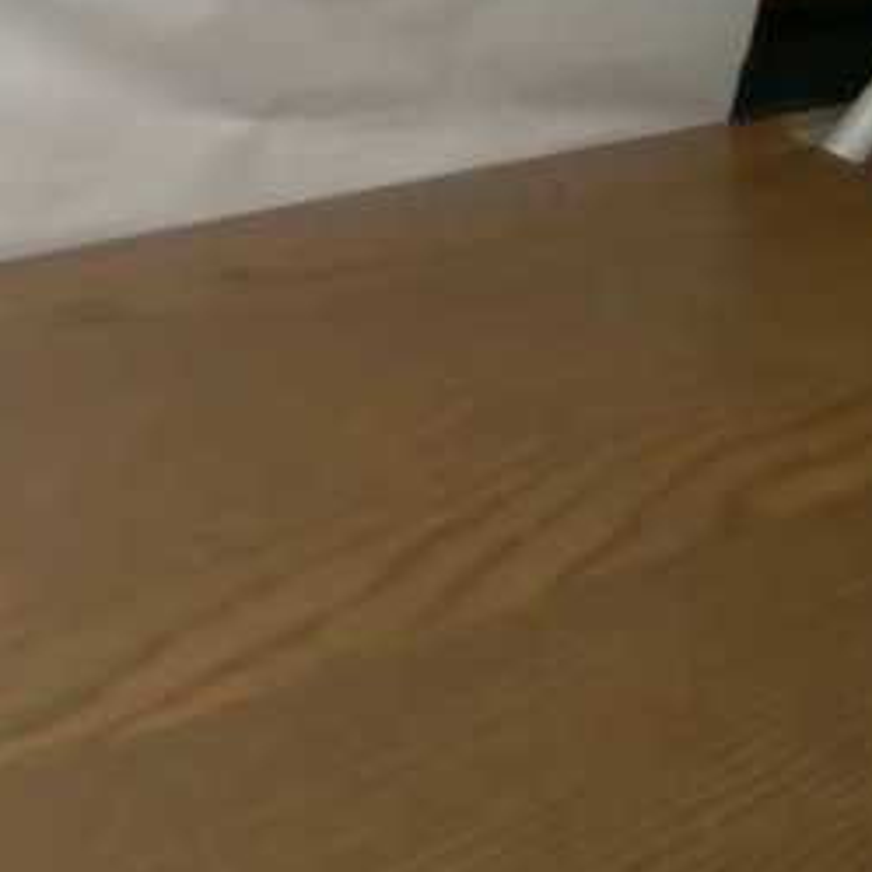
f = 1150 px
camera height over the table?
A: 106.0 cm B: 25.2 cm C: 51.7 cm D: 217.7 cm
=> B
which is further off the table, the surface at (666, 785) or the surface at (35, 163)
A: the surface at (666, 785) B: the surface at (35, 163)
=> B
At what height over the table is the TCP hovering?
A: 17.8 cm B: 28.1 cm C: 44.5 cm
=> A
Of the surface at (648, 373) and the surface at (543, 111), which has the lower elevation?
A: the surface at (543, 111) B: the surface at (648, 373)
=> B
